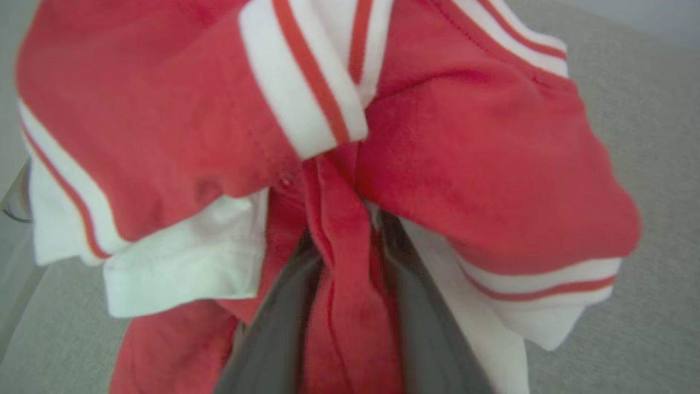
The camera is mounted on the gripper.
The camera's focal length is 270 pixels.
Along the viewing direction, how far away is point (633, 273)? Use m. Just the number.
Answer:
0.123
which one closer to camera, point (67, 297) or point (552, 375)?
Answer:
point (552, 375)
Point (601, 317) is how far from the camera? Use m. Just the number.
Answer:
0.118
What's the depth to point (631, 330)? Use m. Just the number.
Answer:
0.116
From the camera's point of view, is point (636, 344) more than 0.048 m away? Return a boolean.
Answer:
true
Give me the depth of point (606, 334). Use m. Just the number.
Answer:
0.116
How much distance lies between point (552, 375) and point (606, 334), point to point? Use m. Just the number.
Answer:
0.033
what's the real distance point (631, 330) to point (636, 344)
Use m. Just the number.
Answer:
0.006
